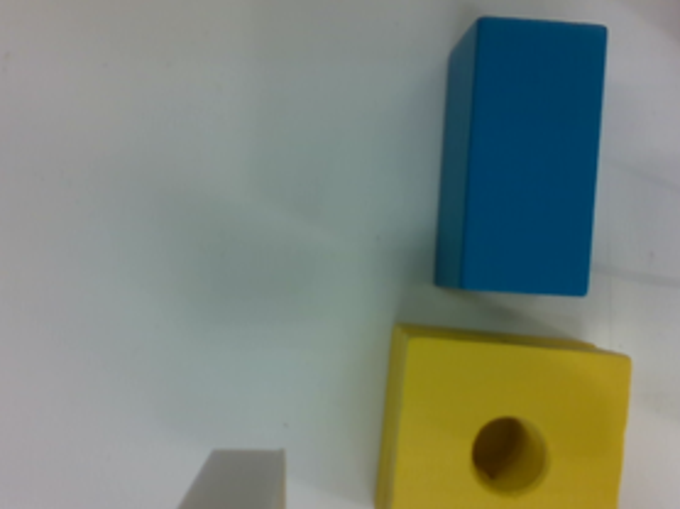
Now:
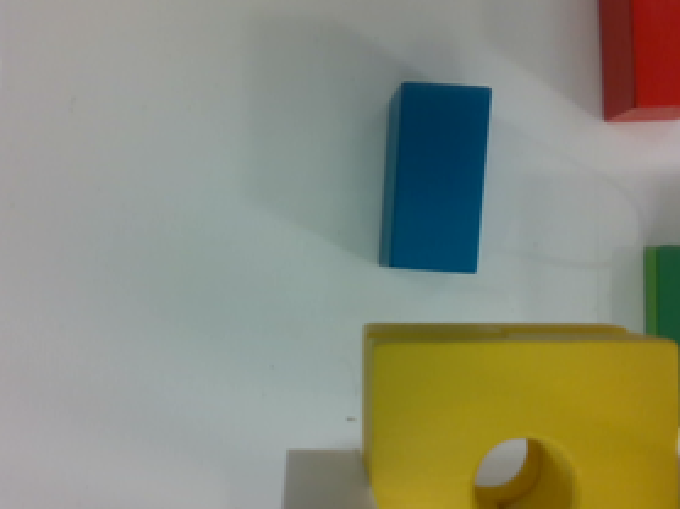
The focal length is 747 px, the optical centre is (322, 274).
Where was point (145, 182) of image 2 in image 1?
[105, 170]
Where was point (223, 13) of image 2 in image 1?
out of view
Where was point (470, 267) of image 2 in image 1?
[578, 289]
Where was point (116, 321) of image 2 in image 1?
[63, 366]
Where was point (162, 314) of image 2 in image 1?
[129, 356]
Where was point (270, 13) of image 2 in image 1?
out of view
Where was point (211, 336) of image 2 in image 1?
[198, 387]
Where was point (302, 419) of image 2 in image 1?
[325, 505]
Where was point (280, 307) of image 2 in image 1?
[294, 345]
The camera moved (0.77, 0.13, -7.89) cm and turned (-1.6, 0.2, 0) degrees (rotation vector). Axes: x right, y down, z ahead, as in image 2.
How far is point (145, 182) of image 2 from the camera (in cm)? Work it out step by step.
Match in image 1: (105, 170)
Lens distortion: small
Corrected for the turn = (105, 170) rotated by (1.6, -0.2, 0) degrees = (101, 149)
Disparity in x = 101 - 145 = -44 px
Pixels from centre = 101 - 322 = -221 px
Depth = (focal length × move right - pixels from centre × move ahead) / disparity = (747 × 0.77 - (-221) × (-7.89)) / (-44) = (575.19 - 1743.69) / (-44) = -1168.5 / (-44) = 26.6 cm
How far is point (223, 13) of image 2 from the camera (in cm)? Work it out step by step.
Match in image 1: out of view, so can't triangulate
Depth ≈ 26.7 cm
